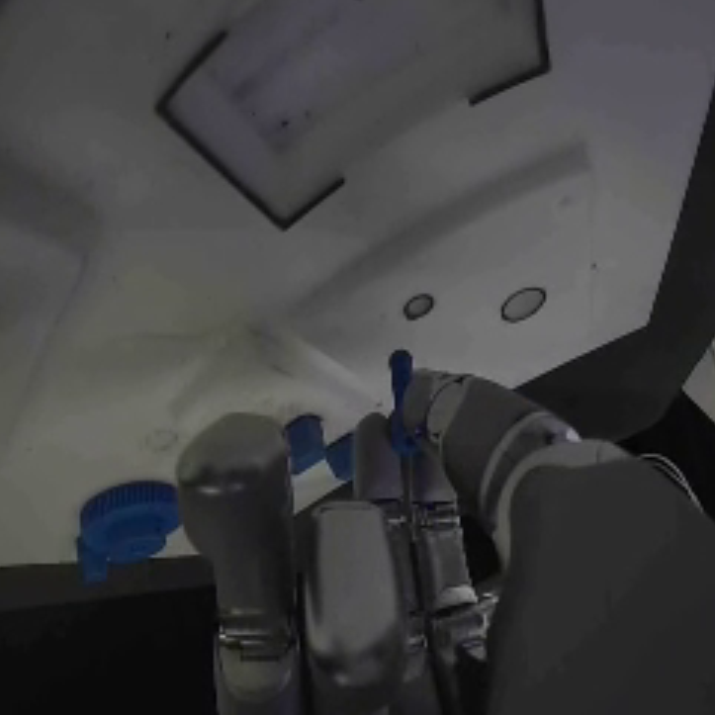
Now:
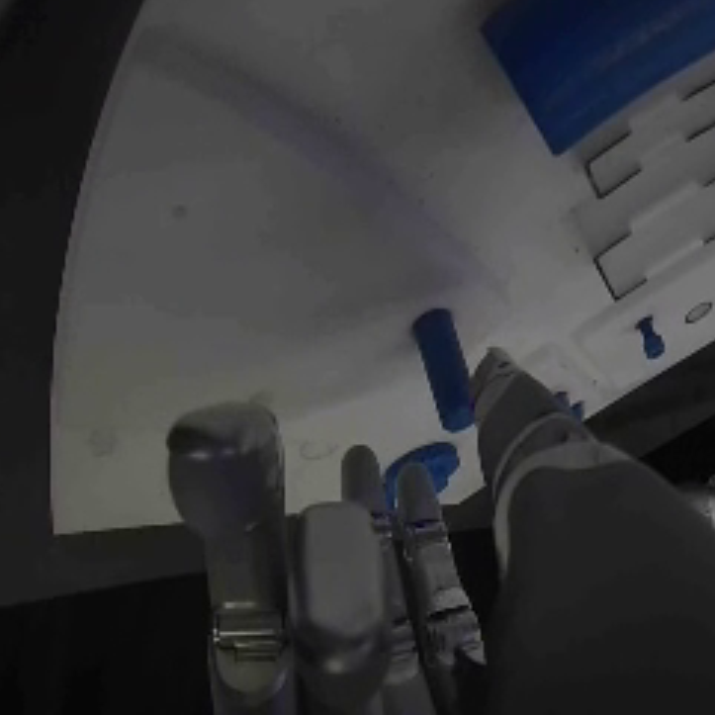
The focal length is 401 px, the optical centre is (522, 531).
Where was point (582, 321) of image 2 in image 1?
[295, 298]
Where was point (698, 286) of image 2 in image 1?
[514, 254]
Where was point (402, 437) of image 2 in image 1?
[59, 480]
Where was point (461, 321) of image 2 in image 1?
[3, 294]
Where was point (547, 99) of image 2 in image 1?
moved
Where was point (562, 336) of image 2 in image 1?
[263, 324]
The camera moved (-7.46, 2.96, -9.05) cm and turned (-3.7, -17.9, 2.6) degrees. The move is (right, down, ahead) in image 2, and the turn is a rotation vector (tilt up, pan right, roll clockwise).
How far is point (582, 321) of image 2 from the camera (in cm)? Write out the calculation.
Match in image 1: (295, 298)
Lens distortion: too large to triangulate
Estimated depth ≈ 21.5 cm
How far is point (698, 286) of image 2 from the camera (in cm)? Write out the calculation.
Match in image 1: (514, 254)
Lens distortion: too large to triangulate
Estimated depth ≈ 21.5 cm
